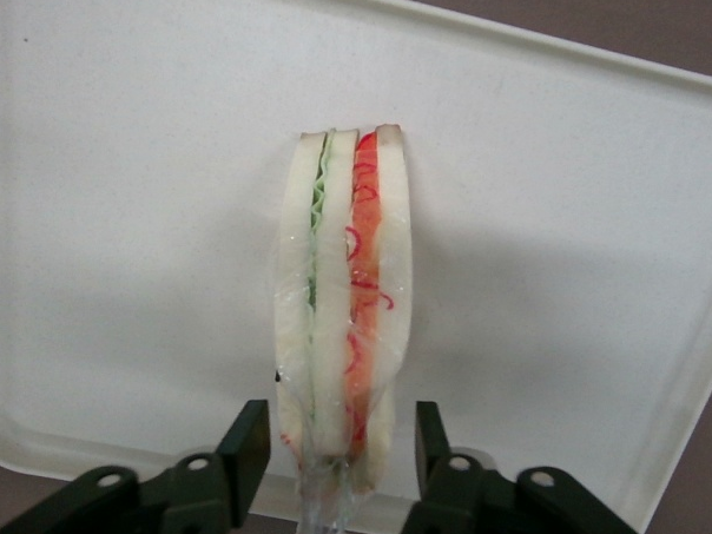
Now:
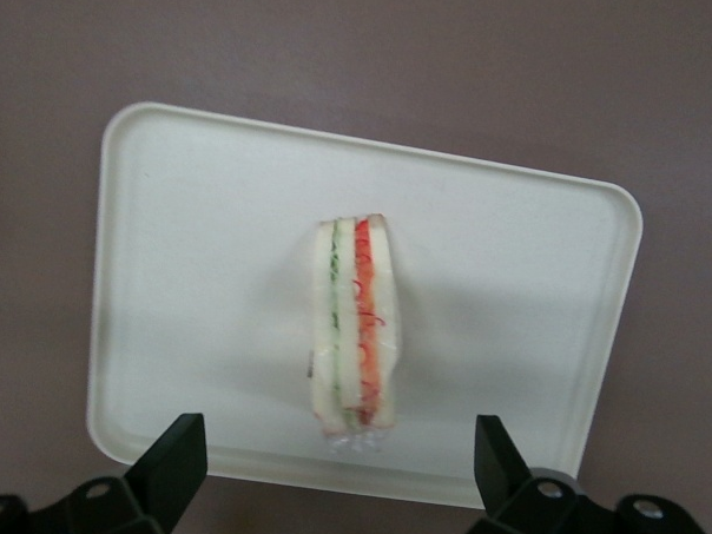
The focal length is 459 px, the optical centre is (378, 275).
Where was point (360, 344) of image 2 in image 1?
[348, 337]
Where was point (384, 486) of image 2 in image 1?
[379, 516]
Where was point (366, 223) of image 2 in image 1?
[373, 138]
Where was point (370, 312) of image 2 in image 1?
[371, 284]
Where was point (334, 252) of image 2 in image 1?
[319, 183]
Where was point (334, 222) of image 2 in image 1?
[323, 135]
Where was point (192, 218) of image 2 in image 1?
[102, 118]
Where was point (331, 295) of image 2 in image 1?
[310, 252]
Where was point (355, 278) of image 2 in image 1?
[350, 226]
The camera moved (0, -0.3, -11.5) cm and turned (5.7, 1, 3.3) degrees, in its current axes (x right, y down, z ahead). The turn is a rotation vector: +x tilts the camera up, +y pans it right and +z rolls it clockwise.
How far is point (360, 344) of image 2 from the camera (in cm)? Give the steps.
Match in image 1: (348, 337)
Lens distortion: small
Without the rotation = (348, 337) rotated by (-5.7, -1, -3.3) degrees = (344, 386)
Disparity in y = 386 - 344 = 42 px
Pixels from centre = 386 - 275 = 111 px
Depth = (focal length · move down - pixels from centre · move ahead) / disparity = (459 · (-0.3) - 111 · (-11.5)) / 42 = (-137.7 - (-1276.5)) / 42 = 1138.8 / 42 = 27.1 cm
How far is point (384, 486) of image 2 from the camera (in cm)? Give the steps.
Match in image 1: (379, 516)
Lens distortion: small
Without the rotation = (379, 516) rotated by (-5.7, -1, -3.3) degrees = (387, 577)
Disparity in y = 577 - 486 = 91 px
Pixels from centre = 577 - 275 = 302 px
Depth = (focal length · move down - pixels from centre · move ahead) / disparity = (459 · (-0.3) - 302 · (-11.5)) / 91 = (-137.7 - (-3473)) / 91 = 3335.3 / 91 = 36.7 cm
